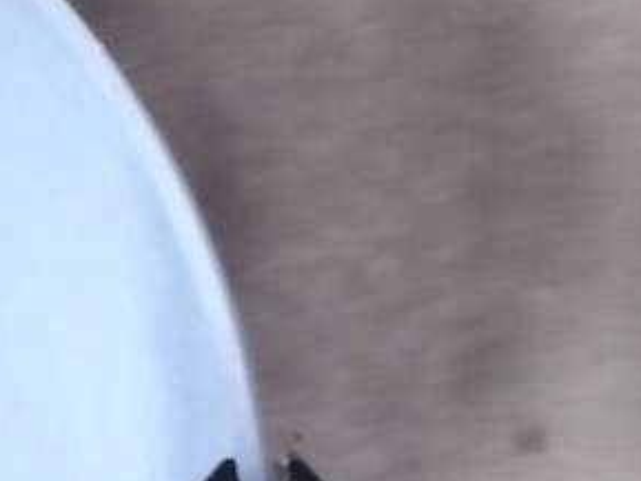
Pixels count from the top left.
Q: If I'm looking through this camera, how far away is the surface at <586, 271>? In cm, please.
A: approx. 21.3 centimeters
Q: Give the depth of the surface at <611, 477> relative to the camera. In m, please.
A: approx. 0.206 meters
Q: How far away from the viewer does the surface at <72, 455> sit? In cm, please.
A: approx. 16.3 centimeters
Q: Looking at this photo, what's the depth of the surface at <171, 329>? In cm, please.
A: approx. 15.1 centimeters
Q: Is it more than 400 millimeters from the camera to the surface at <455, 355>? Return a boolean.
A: false
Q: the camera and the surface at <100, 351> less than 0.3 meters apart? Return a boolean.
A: true
